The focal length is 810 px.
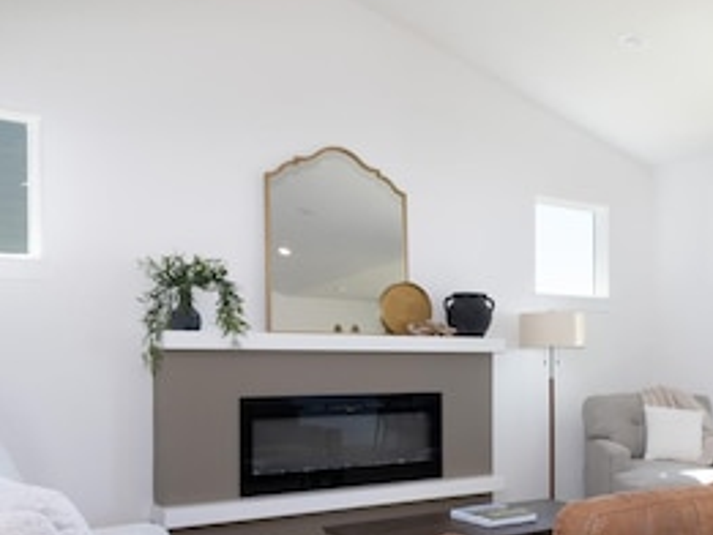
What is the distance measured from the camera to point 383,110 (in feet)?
17.9

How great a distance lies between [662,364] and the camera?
619 centimetres

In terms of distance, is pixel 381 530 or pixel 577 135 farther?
pixel 577 135

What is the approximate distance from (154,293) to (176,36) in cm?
143

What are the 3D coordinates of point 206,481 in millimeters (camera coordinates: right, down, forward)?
(-771, 1161, 4476)

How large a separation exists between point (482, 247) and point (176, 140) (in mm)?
2035

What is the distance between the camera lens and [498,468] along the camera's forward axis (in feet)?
17.9

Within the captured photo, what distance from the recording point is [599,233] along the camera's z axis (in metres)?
6.21

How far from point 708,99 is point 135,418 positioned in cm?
403

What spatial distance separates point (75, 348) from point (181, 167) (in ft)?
3.70

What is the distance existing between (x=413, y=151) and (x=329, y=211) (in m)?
0.76

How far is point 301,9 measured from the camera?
17.4 feet

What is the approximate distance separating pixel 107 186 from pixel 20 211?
0.42 m

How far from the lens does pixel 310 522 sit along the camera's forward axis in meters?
4.70

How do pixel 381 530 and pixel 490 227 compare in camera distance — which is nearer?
pixel 381 530

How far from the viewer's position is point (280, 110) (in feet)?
16.9

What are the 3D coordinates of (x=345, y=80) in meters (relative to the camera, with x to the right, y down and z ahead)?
(-0.02, -1.13, 5.35)

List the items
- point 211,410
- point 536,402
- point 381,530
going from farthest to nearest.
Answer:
point 536,402
point 211,410
point 381,530

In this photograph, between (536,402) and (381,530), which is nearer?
(381,530)

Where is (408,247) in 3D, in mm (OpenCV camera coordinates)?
(366, -116, 5381)

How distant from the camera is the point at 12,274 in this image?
14.6ft

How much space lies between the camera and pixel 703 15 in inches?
173

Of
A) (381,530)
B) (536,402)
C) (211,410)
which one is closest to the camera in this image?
(381,530)
